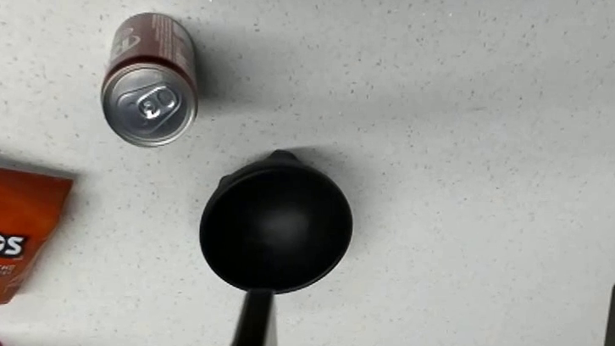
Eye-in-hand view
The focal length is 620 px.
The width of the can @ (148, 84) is 0.050 metres.
